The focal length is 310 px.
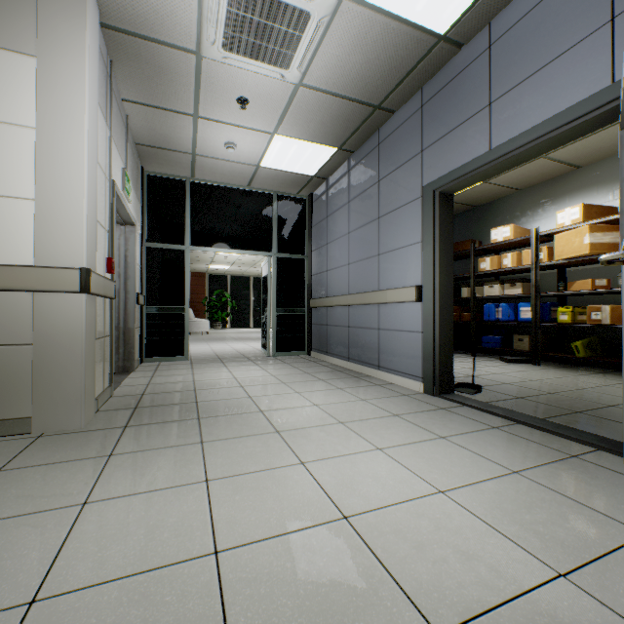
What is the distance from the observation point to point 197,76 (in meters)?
3.26

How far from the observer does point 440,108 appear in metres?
3.14

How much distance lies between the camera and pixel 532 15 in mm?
2303

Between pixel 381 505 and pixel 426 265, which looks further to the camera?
pixel 426 265

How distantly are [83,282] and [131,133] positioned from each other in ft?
10.1

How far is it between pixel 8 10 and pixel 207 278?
16533 millimetres

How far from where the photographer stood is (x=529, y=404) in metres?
2.90

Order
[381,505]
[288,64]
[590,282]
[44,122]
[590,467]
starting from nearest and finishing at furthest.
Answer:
[381,505] < [590,467] < [44,122] < [288,64] < [590,282]

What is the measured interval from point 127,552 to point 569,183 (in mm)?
7304

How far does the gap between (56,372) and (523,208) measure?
7521 millimetres

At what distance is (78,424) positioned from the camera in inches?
87.7

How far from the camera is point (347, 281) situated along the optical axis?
4906 millimetres

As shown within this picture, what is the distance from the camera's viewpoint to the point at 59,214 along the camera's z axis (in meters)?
2.20

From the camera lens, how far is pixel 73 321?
222 centimetres

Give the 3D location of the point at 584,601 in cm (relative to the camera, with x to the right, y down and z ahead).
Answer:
(78, 83, 89)

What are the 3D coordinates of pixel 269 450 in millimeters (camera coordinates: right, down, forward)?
(-255, 836, 1877)

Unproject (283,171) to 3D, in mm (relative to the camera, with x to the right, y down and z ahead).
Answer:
(-496, -2429, 5379)

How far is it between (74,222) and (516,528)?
3.06 metres

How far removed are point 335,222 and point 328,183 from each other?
0.85 metres

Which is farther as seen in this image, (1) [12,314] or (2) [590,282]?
(2) [590,282]

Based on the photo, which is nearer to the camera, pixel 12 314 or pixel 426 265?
pixel 12 314

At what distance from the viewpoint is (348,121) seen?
13.0 ft

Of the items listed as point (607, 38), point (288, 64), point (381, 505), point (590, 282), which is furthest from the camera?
point (590, 282)
